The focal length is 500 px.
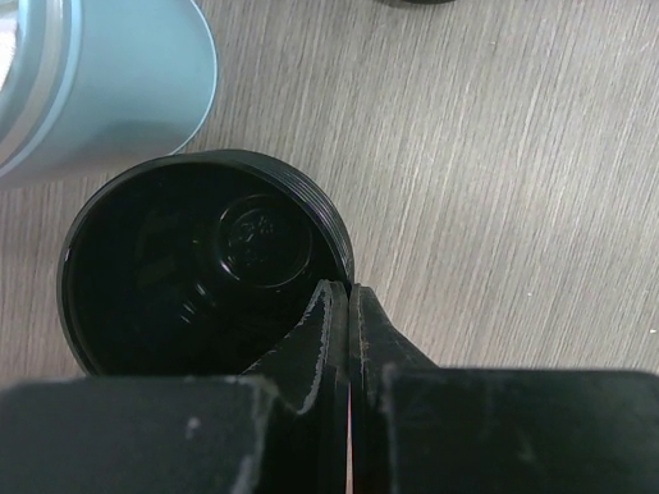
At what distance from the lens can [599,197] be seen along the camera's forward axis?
26.7cm

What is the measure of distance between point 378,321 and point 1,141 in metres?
0.10

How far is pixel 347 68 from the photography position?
0.846ft

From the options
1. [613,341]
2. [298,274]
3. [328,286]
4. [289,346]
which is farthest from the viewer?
[613,341]

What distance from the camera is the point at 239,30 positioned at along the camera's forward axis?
10.07 inches

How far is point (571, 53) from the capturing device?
0.825 ft

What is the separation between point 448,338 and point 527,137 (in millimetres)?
121

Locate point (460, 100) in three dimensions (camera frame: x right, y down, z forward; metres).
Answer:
(0.069, -0.077, 0.259)

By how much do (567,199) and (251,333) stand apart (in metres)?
0.18

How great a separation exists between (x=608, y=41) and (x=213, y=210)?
21.8 centimetres

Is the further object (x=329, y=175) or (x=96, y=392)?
(x=329, y=175)

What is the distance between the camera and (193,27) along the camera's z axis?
23.2 cm

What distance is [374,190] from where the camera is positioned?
0.27 meters

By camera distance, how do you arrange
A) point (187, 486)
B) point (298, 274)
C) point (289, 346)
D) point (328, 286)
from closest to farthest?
point (187, 486) < point (289, 346) < point (328, 286) < point (298, 274)

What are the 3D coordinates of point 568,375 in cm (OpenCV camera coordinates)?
(1.7, 0.9, 3.4)

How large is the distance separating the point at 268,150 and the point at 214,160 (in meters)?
0.12

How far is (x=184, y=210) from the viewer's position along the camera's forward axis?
0.655 ft

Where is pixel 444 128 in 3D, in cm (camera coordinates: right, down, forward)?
(6.1, -6.3, 26.3)

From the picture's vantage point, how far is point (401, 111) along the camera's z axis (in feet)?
0.86

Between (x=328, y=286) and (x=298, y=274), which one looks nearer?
(x=328, y=286)

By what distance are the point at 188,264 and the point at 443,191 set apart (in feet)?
0.46

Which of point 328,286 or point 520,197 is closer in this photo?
point 328,286

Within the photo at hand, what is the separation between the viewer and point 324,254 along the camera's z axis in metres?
0.23
